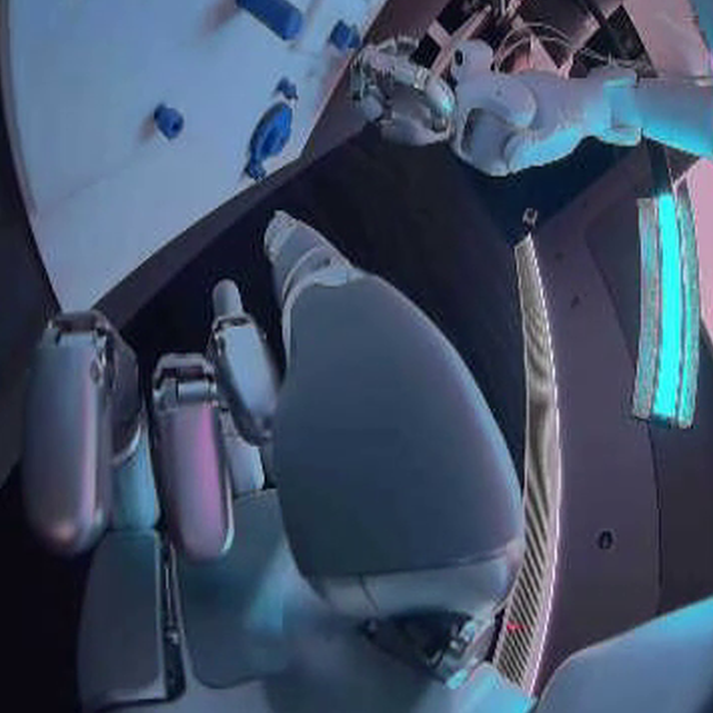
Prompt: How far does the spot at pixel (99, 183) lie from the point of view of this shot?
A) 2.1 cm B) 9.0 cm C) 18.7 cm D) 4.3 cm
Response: B

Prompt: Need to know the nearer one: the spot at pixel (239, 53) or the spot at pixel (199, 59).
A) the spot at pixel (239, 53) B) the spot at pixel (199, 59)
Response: B

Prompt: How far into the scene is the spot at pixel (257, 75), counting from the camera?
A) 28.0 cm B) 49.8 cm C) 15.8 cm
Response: C

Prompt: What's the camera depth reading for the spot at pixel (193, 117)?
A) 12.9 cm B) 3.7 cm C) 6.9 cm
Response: A

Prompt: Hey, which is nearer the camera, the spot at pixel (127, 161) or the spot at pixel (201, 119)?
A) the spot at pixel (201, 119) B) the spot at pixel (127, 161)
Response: B

